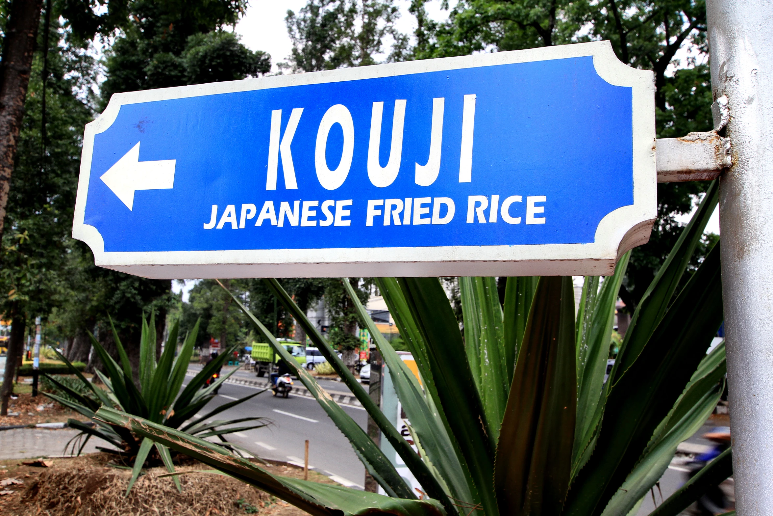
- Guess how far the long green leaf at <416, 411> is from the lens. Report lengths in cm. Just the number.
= 213
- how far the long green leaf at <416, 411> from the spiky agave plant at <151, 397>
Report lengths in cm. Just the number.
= 278
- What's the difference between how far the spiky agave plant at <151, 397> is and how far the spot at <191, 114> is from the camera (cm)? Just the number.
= 268
